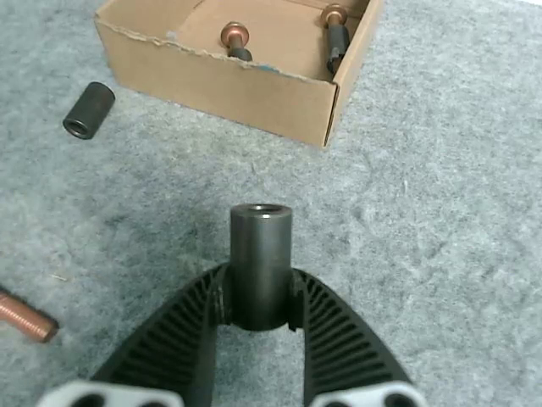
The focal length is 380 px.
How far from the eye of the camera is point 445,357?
17.2 centimetres

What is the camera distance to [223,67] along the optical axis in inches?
8.40

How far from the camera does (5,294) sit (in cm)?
17.4

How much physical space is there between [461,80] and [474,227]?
0.128 metres

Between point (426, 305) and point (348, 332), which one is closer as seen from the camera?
point (348, 332)

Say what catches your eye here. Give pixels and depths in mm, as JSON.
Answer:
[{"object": "black sleeve", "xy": [260, 264], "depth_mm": 112}]

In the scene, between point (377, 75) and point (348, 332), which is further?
point (377, 75)

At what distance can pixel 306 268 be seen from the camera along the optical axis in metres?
0.193

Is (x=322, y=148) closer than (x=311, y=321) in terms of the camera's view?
No

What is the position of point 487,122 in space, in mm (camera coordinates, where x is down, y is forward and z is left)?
(-55, 258, -139)

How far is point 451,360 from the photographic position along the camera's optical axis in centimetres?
17.1

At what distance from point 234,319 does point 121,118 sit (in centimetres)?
18.3

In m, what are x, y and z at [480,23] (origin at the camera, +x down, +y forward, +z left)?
(-0.154, 0.326, -0.170)

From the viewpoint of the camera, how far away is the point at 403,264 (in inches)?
7.74

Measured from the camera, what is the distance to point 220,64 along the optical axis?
213 mm

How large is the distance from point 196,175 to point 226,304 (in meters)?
0.126

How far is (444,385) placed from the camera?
0.166m

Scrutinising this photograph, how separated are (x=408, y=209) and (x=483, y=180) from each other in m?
0.054
